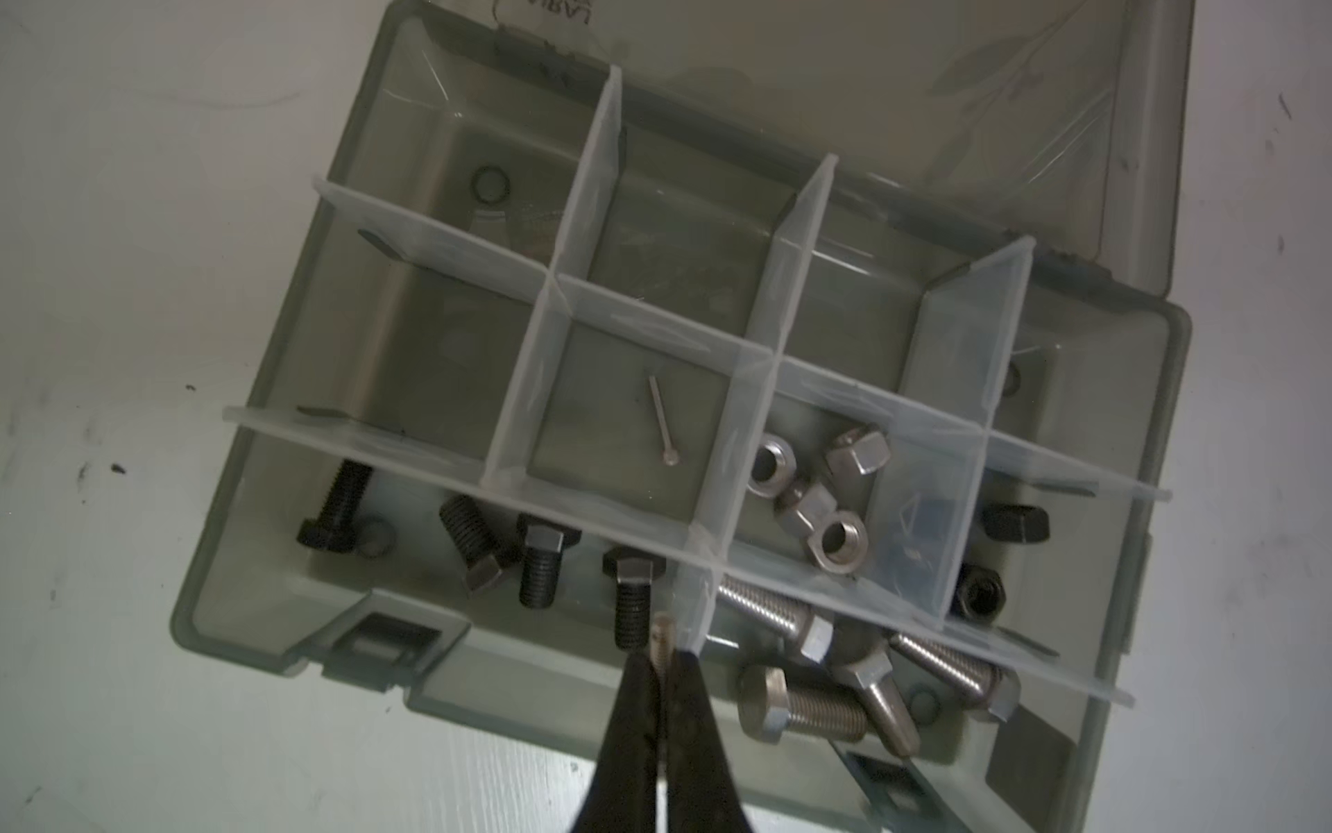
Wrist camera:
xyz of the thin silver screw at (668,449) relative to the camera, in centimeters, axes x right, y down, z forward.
0.1, 1.3, 19.0

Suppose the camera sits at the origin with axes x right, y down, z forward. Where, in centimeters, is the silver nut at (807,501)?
5.3, 3.0, 17.4

